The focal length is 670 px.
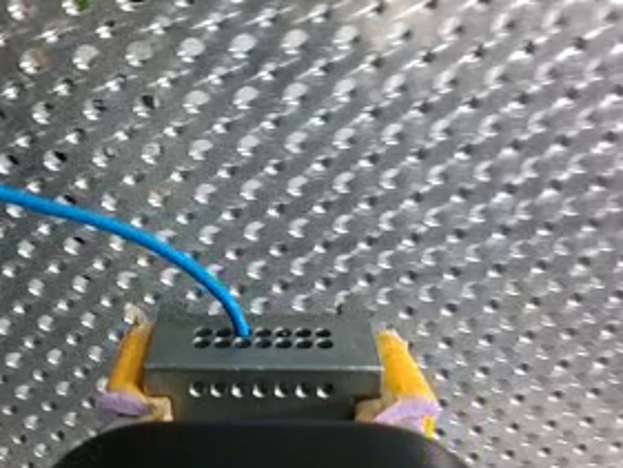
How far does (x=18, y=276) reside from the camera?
292mm

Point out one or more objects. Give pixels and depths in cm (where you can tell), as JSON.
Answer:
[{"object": "dark grey connector", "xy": [260, 358], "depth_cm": 11.5}, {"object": "blue cable", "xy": [5, 200]}]

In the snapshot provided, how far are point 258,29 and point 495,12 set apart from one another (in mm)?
90

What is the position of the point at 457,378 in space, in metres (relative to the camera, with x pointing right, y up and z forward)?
(0.074, -0.073, 0.346)

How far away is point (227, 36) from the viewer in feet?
0.84

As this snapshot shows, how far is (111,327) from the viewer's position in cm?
30.9

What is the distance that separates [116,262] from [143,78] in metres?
0.09

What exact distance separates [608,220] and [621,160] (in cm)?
2.8

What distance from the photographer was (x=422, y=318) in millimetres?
326

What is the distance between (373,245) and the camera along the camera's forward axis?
304 millimetres

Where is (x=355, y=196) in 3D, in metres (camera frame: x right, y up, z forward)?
(0.019, 0.016, 0.292)

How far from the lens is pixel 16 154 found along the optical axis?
0.27m

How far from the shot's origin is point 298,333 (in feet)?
0.41

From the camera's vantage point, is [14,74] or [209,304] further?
[209,304]

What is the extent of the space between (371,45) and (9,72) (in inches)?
5.50

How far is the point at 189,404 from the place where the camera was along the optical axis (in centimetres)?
11.5

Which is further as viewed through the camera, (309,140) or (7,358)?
(7,358)

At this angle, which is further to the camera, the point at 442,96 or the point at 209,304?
the point at 209,304
